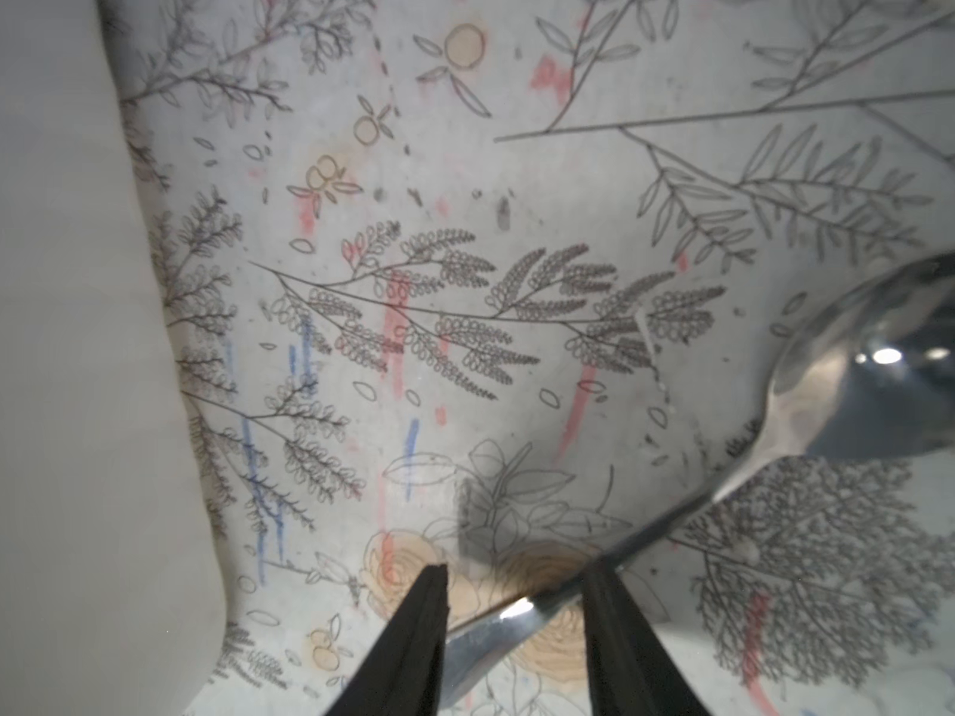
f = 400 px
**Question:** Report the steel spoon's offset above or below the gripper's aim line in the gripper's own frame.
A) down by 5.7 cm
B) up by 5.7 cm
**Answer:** B) up by 5.7 cm

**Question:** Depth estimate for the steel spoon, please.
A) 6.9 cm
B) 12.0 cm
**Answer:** A) 6.9 cm

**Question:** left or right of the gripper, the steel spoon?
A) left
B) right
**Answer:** B) right

